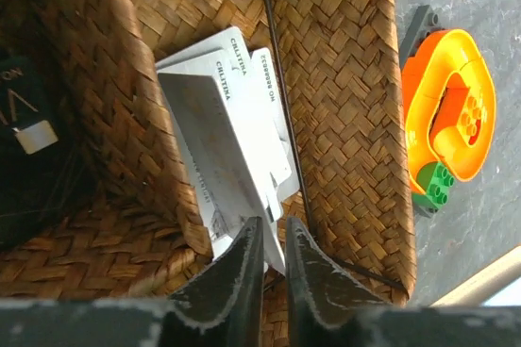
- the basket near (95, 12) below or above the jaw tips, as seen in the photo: above
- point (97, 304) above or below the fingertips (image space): below
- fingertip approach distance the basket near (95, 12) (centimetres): 2.2
